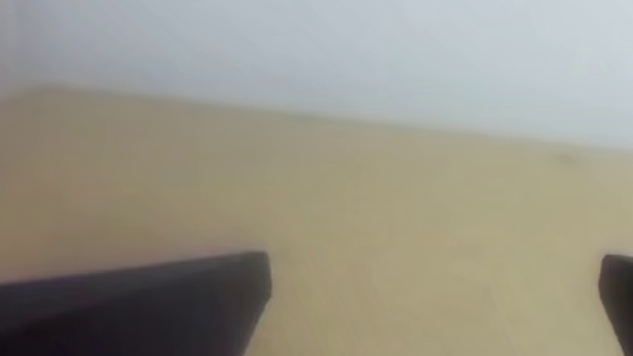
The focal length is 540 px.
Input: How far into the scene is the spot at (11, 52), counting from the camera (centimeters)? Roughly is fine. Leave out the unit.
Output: 115
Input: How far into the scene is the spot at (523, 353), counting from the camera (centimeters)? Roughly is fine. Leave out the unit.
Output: 26
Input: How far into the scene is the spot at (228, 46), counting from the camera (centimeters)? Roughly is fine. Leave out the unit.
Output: 80
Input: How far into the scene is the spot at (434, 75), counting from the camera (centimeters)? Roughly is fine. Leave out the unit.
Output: 67
